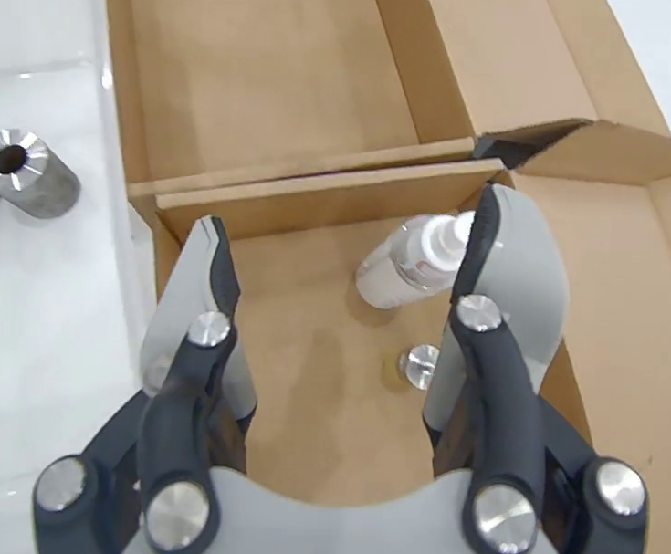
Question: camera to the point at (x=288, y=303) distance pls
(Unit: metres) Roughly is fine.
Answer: Around 0.30 metres

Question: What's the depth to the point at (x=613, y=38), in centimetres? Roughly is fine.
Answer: Around 39 centimetres

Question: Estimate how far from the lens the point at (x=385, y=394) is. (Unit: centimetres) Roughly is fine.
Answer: Around 30 centimetres

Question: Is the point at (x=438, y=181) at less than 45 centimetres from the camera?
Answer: Yes

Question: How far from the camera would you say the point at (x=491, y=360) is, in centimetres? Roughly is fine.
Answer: Around 8 centimetres

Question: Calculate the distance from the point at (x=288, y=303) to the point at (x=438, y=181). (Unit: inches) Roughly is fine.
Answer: Around 5 inches

